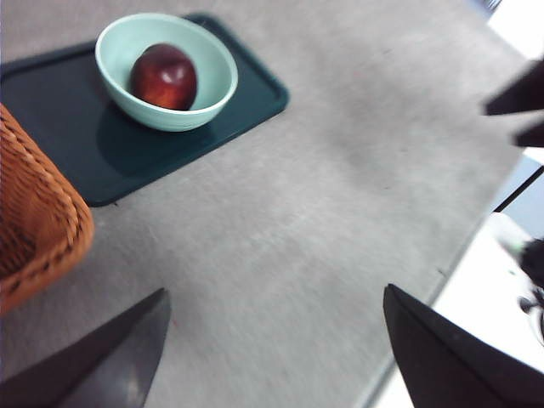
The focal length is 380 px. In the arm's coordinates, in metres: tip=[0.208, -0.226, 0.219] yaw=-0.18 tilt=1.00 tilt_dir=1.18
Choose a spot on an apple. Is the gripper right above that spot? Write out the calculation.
Apple: pixel (163, 74)
Going straight down, the gripper lands at: (195, 398)
Offset right in the picture ≈ -0.067 m
Offset up in the picture ≈ 0.239 m
Picture right, in the arm's axes = (cos(yaw), sin(yaw)) = (cos(-0.18), sin(-0.18)) = (0.984, -0.179)
Picture up, in the arm's axes = (-sin(yaw), cos(yaw)) = (0.179, 0.984)
Move = offset right × picture right + offset up × picture up = -0.067 × (0.984, -0.179) + 0.239 × (0.179, 0.984) = (-0.023, 0.247) m
Target = tip + move = (0.208, -0.226) + (-0.023, 0.247) = (0.185, 0.021) m
Distance to move = √((-0.023)² + 0.247²) = 0.248 m
Lined up (within 0.02 m)? 0.248 ≥ 0.02, so no
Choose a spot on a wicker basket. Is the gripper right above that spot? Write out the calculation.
Wicker basket: pixel (46, 220)
Going straight down, the gripper lands at: (195, 398)
Offset right in the picture ≈ -0.118 m
Offset up in the picture ≈ 0.094 m
Picture right, in the arm's axes = (cos(yaw), sin(yaw)) = (cos(-0.18), sin(-0.18)) = (0.984, -0.179)
Picture up, in the arm's axes = (-sin(yaw), cos(yaw)) = (0.179, 0.984)
Move = offset right × picture right + offset up × picture up = -0.118 × (0.984, -0.179) + 0.094 × (0.179, 0.984) = (-0.099, 0.114) m
Target = tip + move = (0.208, -0.226) + (-0.099, 0.114) = (0.109, -0.112) m
Distance to move = √((-0.099)² + 0.114²) = 0.151 m
Lined up (within 0.02 m)? 0.151 ≥ 0.02, so no
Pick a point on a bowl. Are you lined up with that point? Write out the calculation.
Bowl: pixel (125, 38)
Going straight down, the gripper lands at: (195, 398)
Offset right in the picture ≈ -0.110 m
Offset up in the picture ≈ 0.290 m
Picture right, in the arm's axes = (cos(yaw), sin(yaw)) = (cos(-0.18), sin(-0.18)) = (0.984, -0.179)
Picture up, in the arm's axes = (-sin(yaw), cos(yaw)) = (0.179, 0.984)
Move = offset right × picture right + offset up × picture up = -0.110 × (0.984, -0.179) + 0.290 × (0.179, 0.984) = (-0.056, 0.305) m
Target = tip + move = (0.208, -0.226) + (-0.056, 0.305) = (0.152, 0.079) m
Distance to move = √((-0.056)² + 0.305²) = 0.310 m
Lined up (within 0.02 m)? 0.310 ≥ 0.02, so no
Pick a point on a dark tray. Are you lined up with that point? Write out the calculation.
Dark tray: pixel (108, 155)
Going straight down, the gripper lands at: (195, 398)
Offset right in the picture ≈ -0.102 m
Offset up in the picture ≈ 0.185 m
Picture right, in the arm's axes = (cos(yaw), sin(yaw)) = (cos(-0.18), sin(-0.18)) = (0.984, -0.179)
Picture up, in the arm's axes = (-sin(yaw), cos(yaw)) = (0.179, 0.984)
Move = offset right × picture right + offset up × picture up = -0.102 × (0.984, -0.179) + 0.185 × (0.179, 0.984) = (-0.067, 0.200) m
Target = tip + move = (0.208, -0.226) + (-0.067, 0.200) = (0.141, -0.026) m
Distance to move = √((-0.067)² + 0.200²) = 0.211 m
Lined up (within 0.02 m)? 0.211 ≥ 0.02, so no
